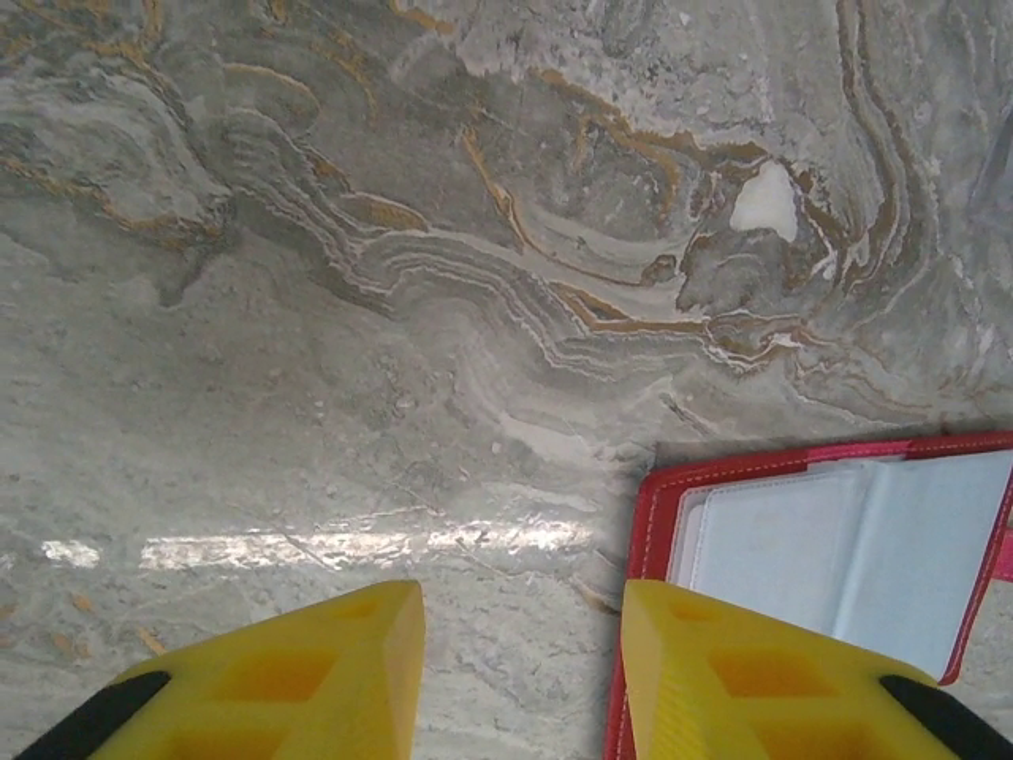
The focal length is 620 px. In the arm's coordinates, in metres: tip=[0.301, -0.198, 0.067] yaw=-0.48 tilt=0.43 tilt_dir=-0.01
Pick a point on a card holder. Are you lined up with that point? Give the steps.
Card holder: at (839, 547)
Spot straight below the gripper: (432, 480)
Gap right in the image ≈ 0.124 m
Gap up in the image ≈ -0.040 m
Image right, in the arm's axes = (cos(yaw), sin(yaw)) = (cos(-0.48), sin(-0.48)) = (0.887, -0.462)
Image up, in the arm's axes = (-sin(yaw), cos(yaw)) = (0.462, 0.887)
Move = gap right * image right + gap up * image up = 0.124 * (0.887, -0.462) + (-0.040) * (0.462, 0.887) = (0.092, -0.093) m
Goal = tip + move = (0.301, -0.198) + (0.092, -0.093) = (0.393, -0.291) m
Distance to move = sqrt(0.092^2 + (-0.093)^2) = 0.131 m
Lined up (within 0.02 m)? 0.131 >= 0.02, so no
